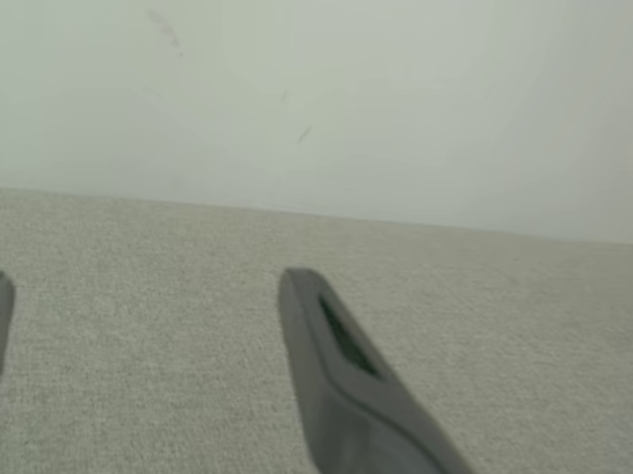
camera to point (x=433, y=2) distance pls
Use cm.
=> Roughly 67.9 cm from the viewpoint.
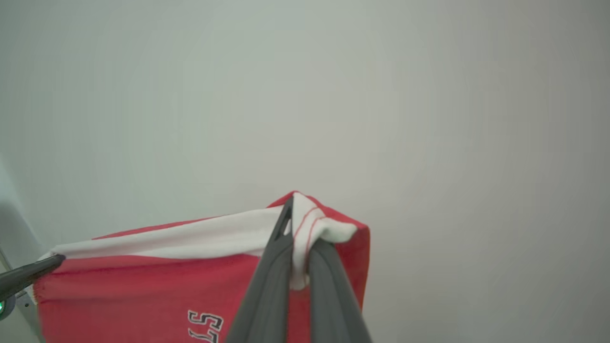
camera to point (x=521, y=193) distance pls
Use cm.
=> Roughly 28.0 cm from the viewpoint.
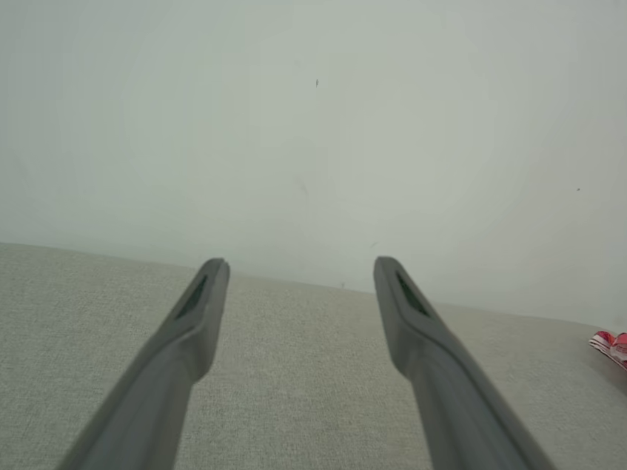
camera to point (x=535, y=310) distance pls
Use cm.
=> Roughly 84.0 cm from the viewpoint.
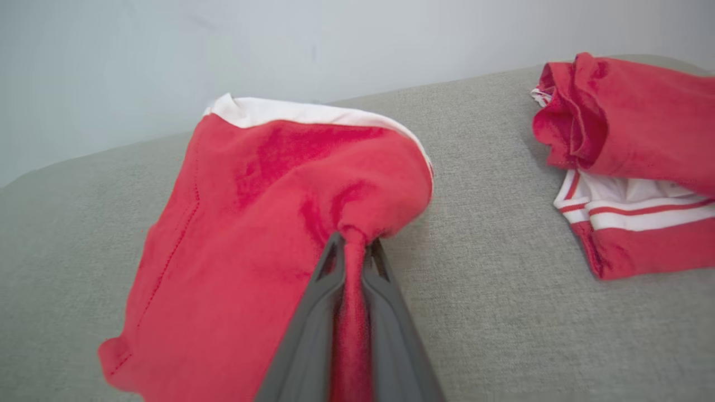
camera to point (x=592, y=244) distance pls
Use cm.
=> Roughly 15.4 cm from the viewpoint.
